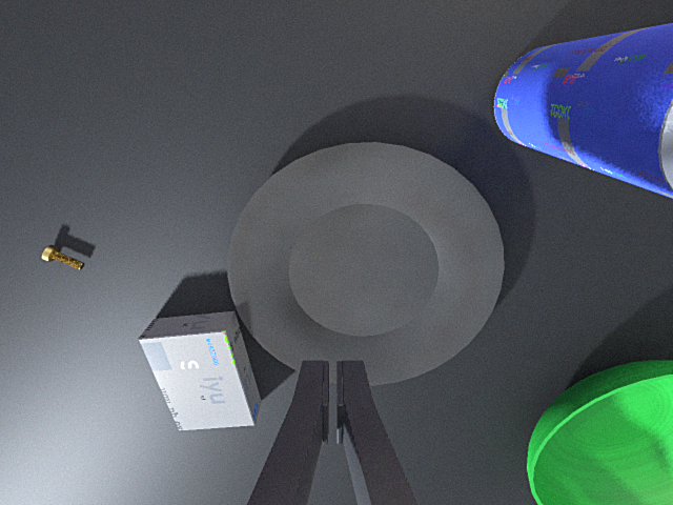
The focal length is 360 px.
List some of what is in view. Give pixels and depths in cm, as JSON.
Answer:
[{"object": "box", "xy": [203, 370], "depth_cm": 27.7}, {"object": "plate", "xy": [366, 261], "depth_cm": 25.9}, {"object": "can", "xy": [597, 104], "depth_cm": 12.5}, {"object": "bowl", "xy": [607, 440], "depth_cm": 33.0}, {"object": "bolt", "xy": [55, 255], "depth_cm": 25.9}]

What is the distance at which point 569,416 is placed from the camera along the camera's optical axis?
0.841 ft

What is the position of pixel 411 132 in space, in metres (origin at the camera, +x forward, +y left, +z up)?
(0.225, -0.046, 0.074)

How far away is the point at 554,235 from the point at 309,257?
17.1 cm

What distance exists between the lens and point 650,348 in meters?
0.290

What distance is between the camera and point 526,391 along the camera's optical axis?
0.313m

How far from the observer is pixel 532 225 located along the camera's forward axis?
24.9cm

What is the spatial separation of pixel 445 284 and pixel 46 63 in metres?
0.287

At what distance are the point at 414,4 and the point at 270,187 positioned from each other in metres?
0.129

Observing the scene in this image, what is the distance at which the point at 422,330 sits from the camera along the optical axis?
0.912ft

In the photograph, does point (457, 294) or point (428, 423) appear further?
point (428, 423)

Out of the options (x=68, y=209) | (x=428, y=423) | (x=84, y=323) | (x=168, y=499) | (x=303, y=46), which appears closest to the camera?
(x=303, y=46)

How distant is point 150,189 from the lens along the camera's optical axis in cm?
24.5

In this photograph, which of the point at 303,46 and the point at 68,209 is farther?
the point at 68,209

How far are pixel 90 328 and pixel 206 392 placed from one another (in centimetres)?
10.9

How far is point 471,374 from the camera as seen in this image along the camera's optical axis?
0.306 meters

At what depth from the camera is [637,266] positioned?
0.853 feet

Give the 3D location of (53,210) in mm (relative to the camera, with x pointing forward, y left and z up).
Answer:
(253, 197, 29)
